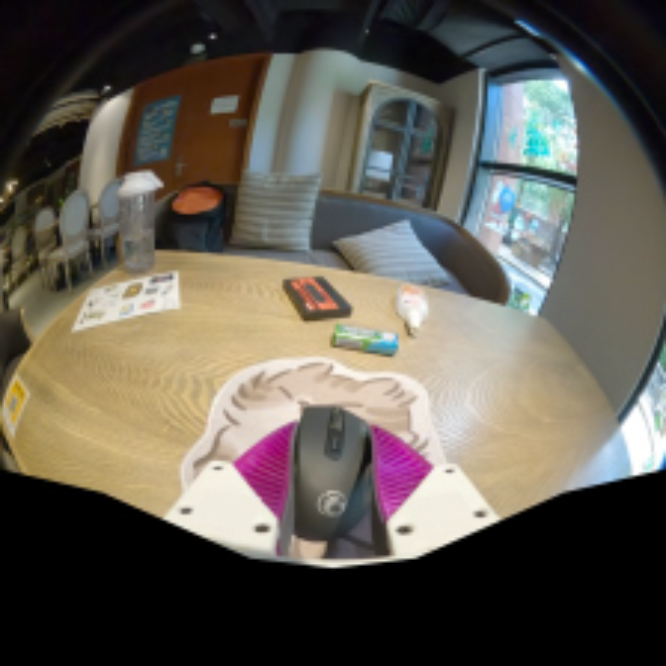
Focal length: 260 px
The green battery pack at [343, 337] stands 2.1 centimetres high.
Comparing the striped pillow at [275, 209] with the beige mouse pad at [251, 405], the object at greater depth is the striped pillow.
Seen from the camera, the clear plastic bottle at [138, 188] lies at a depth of 32.5 centimetres.
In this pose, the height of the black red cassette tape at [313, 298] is 1.6 centimetres.
